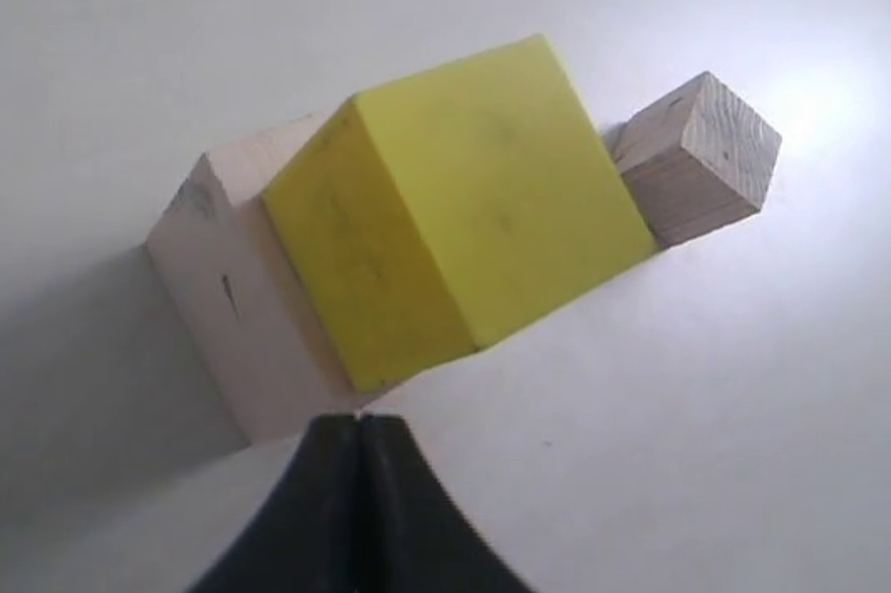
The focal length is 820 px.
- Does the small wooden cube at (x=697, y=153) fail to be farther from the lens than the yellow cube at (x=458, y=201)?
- no
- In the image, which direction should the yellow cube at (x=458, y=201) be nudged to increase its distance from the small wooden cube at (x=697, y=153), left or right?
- left
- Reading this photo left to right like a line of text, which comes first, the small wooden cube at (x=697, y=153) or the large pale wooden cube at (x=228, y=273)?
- the large pale wooden cube
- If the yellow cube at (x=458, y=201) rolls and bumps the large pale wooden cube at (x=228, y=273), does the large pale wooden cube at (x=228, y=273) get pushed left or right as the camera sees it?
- left
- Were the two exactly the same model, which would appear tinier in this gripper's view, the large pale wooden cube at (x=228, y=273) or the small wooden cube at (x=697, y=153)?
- the small wooden cube
